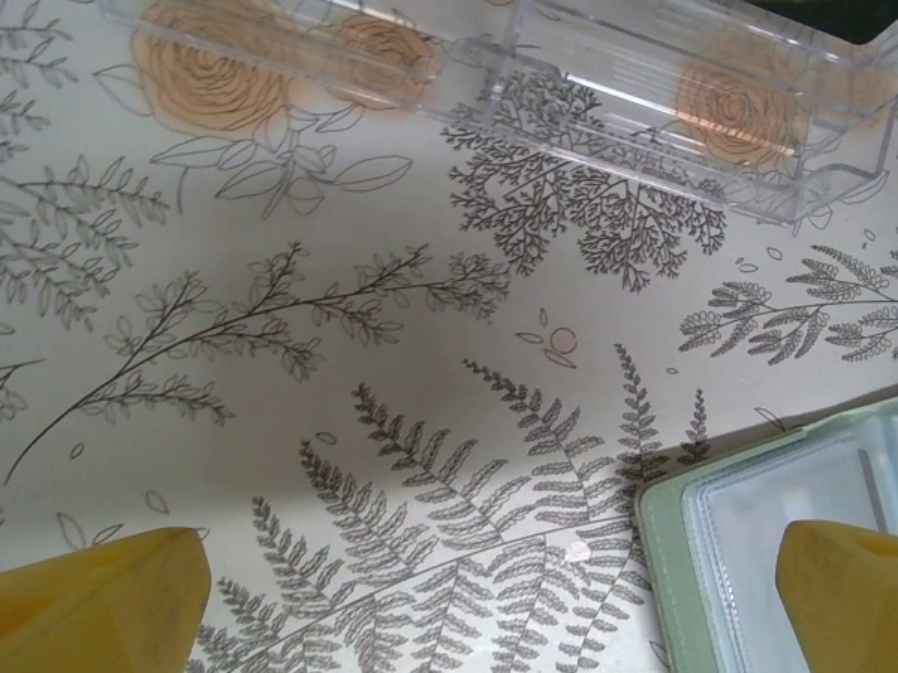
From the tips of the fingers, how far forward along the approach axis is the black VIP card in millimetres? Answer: Roughly 103 mm.
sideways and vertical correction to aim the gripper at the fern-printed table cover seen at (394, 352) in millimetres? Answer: Just 26 mm left and 1 mm up.
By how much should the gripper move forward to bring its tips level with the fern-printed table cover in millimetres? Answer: 67 mm more.
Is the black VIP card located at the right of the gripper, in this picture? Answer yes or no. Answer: yes
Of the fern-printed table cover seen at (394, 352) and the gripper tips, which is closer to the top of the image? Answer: The fern-printed table cover seen at (394, 352) is closer to the top edge than the gripper tips.
